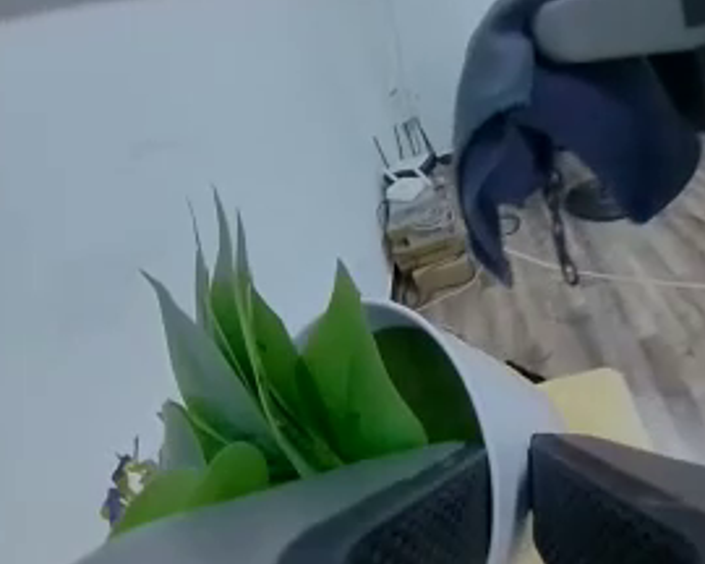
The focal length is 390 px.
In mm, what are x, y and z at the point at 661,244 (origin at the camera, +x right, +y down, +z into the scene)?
(1254, -142, 1272)

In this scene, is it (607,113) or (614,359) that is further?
(614,359)

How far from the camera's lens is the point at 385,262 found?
5.624 feet

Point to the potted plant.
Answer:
[291,364]

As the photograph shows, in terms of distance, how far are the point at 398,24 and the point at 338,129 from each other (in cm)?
113.5

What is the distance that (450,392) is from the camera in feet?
0.399

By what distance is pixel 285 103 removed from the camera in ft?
3.754

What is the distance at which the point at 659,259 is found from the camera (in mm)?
1225

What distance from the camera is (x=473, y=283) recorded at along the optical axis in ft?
5.345

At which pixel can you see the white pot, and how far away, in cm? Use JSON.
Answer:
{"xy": [486, 403], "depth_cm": 10.0}

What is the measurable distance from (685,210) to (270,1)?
188.7 cm

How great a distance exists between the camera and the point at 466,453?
95 millimetres

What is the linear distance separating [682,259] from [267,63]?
5.350ft

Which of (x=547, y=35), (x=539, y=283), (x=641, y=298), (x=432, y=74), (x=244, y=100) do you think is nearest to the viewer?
(x=547, y=35)

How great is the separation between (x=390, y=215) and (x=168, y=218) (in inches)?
46.12

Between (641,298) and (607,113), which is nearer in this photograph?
(607,113)

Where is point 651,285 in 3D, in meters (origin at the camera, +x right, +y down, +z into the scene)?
(1.085, 0.035, 1.167)

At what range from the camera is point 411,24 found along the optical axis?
207.8cm

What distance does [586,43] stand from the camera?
112mm
